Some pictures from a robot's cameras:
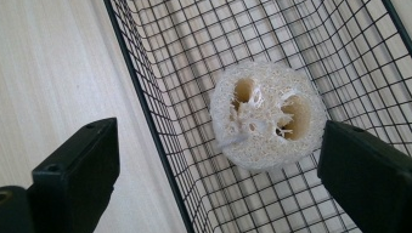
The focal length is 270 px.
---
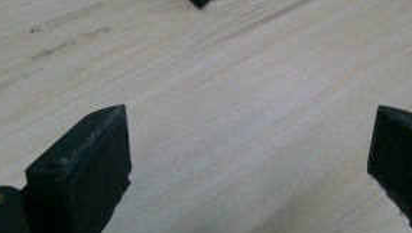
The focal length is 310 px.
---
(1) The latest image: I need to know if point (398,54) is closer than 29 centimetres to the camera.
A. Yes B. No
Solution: A
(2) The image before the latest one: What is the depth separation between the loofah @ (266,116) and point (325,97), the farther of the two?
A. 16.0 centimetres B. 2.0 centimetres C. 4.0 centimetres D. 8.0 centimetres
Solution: D
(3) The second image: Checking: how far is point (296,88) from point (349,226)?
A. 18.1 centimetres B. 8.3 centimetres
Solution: B
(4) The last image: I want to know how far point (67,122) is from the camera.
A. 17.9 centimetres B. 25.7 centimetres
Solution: A
